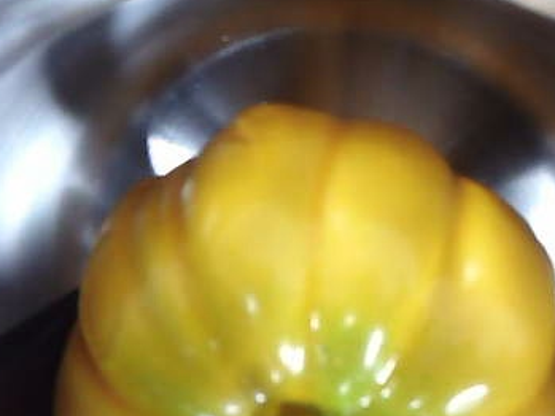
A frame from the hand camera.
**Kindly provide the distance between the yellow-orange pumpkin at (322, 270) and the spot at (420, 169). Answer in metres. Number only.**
0.021

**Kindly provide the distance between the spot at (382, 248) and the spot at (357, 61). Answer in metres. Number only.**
0.062

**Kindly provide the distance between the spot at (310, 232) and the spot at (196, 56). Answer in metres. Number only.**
0.065

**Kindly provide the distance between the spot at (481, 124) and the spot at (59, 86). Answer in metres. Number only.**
0.081

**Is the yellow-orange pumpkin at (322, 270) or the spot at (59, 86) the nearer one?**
yellow-orange pumpkin at (322, 270)

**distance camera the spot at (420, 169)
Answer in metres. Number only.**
0.092

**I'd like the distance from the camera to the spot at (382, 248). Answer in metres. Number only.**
0.083

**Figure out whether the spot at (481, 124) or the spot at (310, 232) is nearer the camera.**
spot at (310, 232)

